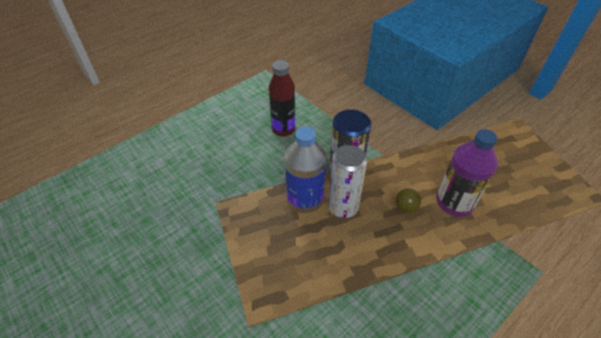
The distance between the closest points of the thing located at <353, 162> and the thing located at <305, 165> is 1.1 centimeters.
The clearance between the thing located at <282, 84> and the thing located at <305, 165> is 13.2 centimeters.
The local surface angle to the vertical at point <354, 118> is 90°.
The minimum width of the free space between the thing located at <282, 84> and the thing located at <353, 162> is 18.2 centimeters.
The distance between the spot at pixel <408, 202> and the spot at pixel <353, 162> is 14.1 centimeters.
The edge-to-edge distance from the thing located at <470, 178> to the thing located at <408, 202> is 3.7 centimeters.
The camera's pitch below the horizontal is 49°.
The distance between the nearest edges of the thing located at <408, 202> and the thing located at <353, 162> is 6.3 centimeters.
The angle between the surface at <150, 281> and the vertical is 90°.
